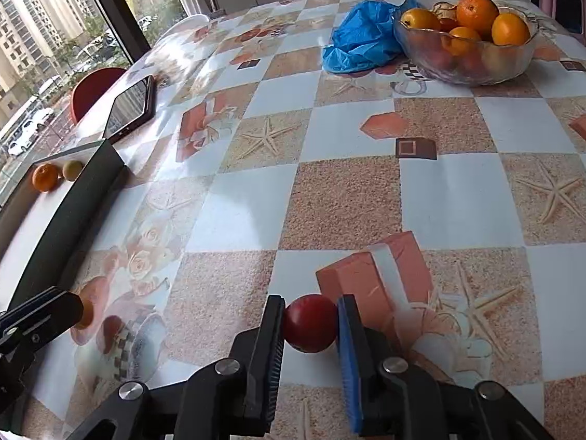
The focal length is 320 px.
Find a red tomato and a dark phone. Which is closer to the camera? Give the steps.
Red tomato: pixel (309, 324), depth ~ 10.3 cm
Dark phone: pixel (133, 106), depth ~ 35.7 cm
Depths: 10.3 < 35.7
Closer: red tomato
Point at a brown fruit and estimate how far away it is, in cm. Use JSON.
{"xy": [421, 19], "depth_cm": 20.0}
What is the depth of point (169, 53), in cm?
50.1
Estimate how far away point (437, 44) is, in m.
0.181
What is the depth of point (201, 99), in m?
0.311
